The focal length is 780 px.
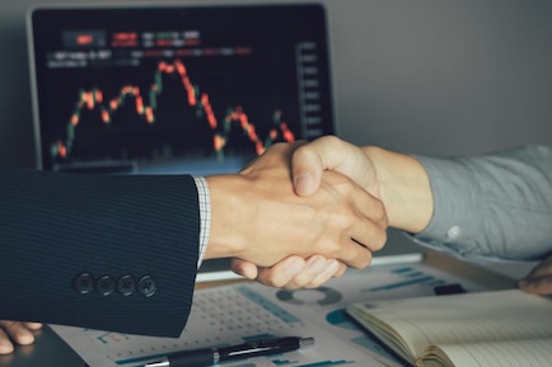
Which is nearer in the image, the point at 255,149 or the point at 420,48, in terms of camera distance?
the point at 255,149

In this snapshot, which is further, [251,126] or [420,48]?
[420,48]

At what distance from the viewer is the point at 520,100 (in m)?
2.05

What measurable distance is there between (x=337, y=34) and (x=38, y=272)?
123 centimetres

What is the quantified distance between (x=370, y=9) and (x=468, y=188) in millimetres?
833

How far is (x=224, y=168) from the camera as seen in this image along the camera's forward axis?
1.45m

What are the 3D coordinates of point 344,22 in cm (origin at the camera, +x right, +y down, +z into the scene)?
(16, -38, 184)

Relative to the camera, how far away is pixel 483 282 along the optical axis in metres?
1.15

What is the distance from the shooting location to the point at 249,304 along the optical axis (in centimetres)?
103

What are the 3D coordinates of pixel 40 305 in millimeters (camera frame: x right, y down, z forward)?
(-230, 119, 756)

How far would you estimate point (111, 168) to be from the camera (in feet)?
4.60

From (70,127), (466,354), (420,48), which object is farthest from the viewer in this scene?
(420,48)

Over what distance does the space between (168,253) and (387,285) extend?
439 mm

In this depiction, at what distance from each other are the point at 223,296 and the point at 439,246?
33 cm

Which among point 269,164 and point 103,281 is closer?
point 103,281

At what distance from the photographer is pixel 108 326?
79cm

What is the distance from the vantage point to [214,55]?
1.45m

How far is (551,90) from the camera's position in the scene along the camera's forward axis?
6.82 ft

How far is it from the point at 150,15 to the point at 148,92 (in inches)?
5.4

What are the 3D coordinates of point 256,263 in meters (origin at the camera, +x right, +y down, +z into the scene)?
(-0.02, 0.10, 0.96)

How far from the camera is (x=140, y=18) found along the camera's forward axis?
141cm

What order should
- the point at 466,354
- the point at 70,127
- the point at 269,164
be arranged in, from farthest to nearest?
the point at 70,127 > the point at 269,164 > the point at 466,354

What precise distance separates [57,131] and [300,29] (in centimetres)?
49
